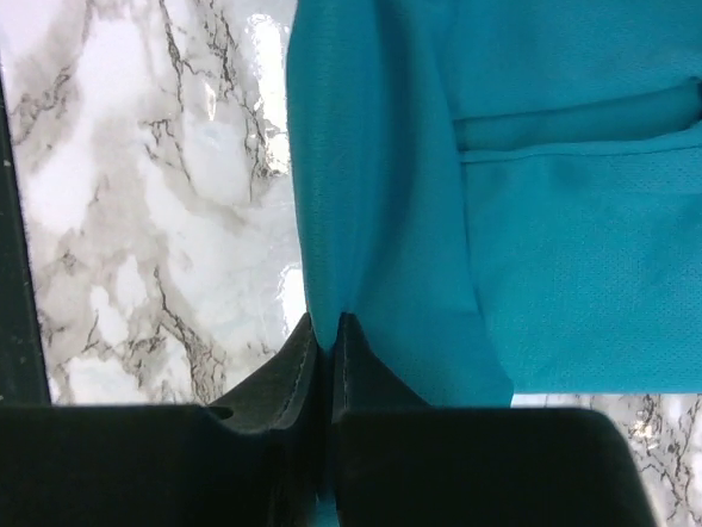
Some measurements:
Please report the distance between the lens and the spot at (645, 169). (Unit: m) 0.164 metres or so.
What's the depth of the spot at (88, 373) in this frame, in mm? Somewhere near 213 millimetres.
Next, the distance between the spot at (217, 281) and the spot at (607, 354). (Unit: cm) I get 15.7 centimetres.
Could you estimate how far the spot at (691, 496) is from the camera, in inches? 7.3 inches or so.
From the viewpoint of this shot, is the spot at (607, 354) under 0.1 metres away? No
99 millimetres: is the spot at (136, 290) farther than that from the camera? Yes
